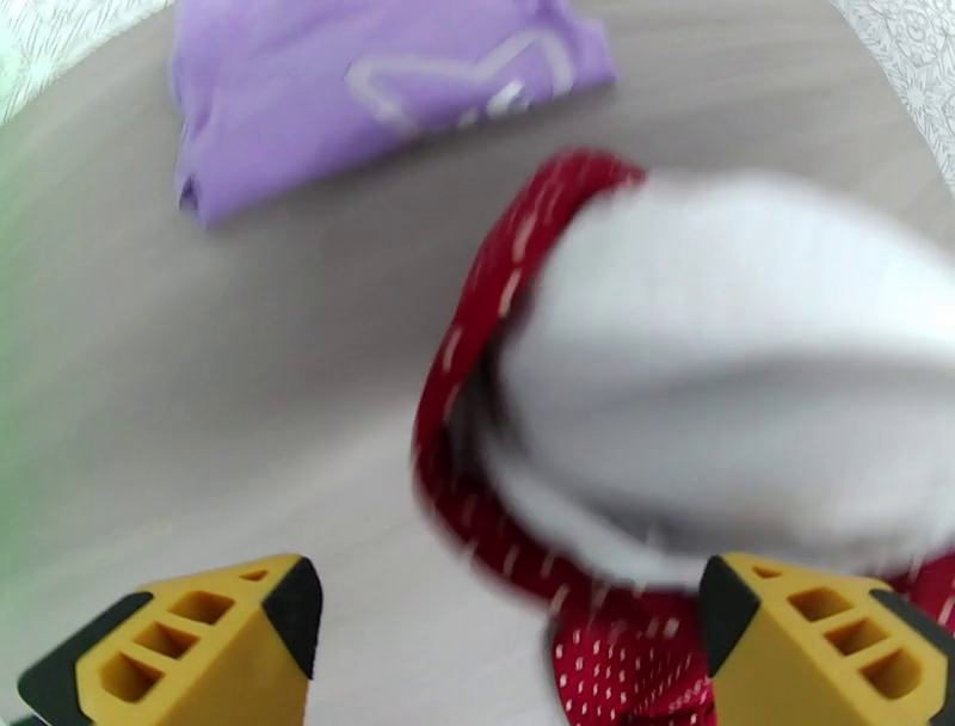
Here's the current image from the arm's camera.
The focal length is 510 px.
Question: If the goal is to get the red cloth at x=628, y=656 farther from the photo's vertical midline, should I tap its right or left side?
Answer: Left.

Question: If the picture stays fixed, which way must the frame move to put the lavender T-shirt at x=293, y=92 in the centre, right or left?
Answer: Left.

